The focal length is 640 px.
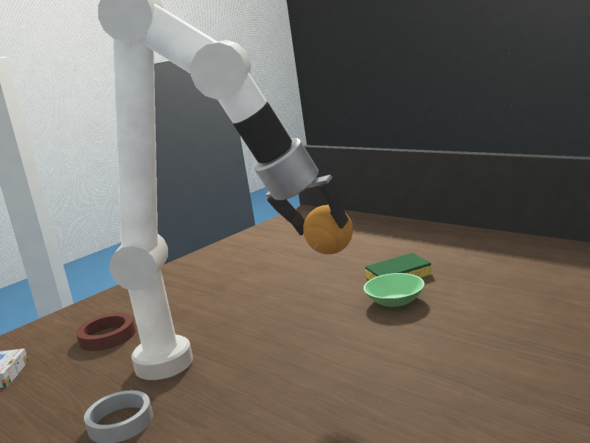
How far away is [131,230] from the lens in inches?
38.10

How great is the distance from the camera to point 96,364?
43.66 inches

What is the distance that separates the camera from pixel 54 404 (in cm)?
100.3

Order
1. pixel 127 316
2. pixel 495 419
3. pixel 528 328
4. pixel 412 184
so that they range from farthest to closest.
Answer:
pixel 412 184 > pixel 127 316 > pixel 528 328 > pixel 495 419

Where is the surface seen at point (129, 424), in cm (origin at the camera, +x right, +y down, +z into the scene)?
(-22.7, 27.9, 88.4)

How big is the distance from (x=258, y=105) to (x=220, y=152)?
1954 millimetres

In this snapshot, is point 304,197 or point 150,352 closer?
point 150,352

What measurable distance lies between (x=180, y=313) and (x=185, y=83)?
1.587 m

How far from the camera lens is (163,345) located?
1030mm

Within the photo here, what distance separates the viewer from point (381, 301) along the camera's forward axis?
1.132 m

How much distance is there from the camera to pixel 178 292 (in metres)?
1.368

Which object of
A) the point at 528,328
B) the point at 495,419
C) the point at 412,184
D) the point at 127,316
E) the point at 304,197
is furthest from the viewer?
the point at 304,197

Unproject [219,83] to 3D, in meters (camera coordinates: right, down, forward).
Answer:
(-0.099, -0.182, 0.848)

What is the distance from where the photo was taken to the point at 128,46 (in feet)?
2.907

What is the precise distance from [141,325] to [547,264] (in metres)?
0.760

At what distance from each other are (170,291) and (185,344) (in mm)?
338

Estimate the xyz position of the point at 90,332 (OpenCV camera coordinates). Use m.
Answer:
(-0.387, 0.210, 1.219)

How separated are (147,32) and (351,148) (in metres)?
0.884

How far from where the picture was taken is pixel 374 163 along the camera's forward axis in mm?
1631

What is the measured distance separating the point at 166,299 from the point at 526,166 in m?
0.796

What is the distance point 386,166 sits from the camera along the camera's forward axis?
1606 millimetres

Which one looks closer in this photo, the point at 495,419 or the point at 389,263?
the point at 495,419

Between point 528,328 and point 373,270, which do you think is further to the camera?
point 373,270
